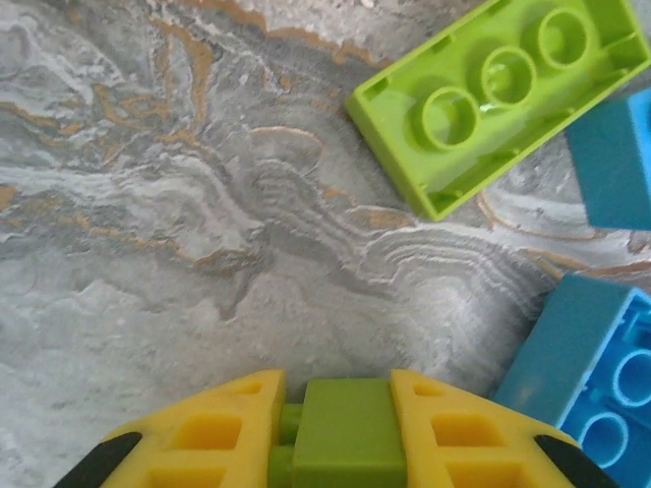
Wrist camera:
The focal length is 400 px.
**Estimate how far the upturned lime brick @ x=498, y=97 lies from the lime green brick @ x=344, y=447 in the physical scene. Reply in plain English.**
Measured in 3D, the distance from the lime green brick @ x=344, y=447 to the upturned lime brick @ x=498, y=97 is 8.0 cm.

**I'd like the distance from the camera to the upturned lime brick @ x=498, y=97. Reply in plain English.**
The estimated depth of the upturned lime brick @ x=498, y=97 from the camera is 8.9 cm.

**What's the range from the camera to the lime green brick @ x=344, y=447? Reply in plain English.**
By my estimate, the lime green brick @ x=344, y=447 is 7.0 cm from the camera.

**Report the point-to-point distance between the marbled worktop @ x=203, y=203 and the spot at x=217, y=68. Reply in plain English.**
Straight-line distance, the marbled worktop @ x=203, y=203 to the spot at x=217, y=68: 2.9 cm.

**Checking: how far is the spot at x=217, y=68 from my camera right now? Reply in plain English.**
The distance between the lens and the spot at x=217, y=68 is 8.5 cm.

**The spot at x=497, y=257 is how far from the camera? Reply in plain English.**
The spot at x=497, y=257 appears at a camera distance of 10.2 cm.

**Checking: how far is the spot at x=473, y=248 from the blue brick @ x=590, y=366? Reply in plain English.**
The real-world distance between the spot at x=473, y=248 and the blue brick @ x=590, y=366 is approximately 3.6 cm.

